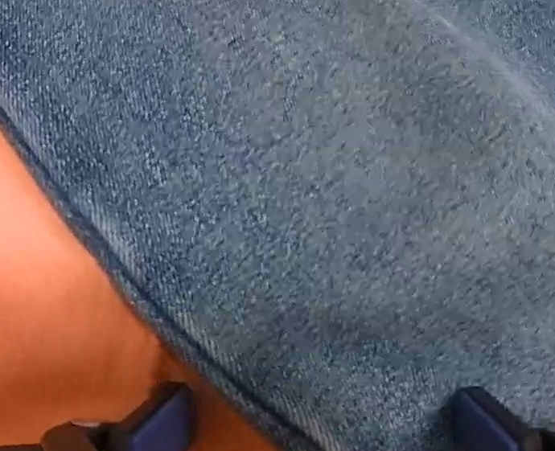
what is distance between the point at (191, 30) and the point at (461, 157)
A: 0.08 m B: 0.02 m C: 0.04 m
A
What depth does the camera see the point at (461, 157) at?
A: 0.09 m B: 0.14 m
B
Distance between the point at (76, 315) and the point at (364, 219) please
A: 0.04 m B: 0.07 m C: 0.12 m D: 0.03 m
B
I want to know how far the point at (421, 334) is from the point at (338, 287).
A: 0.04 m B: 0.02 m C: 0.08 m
B
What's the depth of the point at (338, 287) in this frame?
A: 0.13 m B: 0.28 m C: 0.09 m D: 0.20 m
A
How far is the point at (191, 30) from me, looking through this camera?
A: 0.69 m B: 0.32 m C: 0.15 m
C
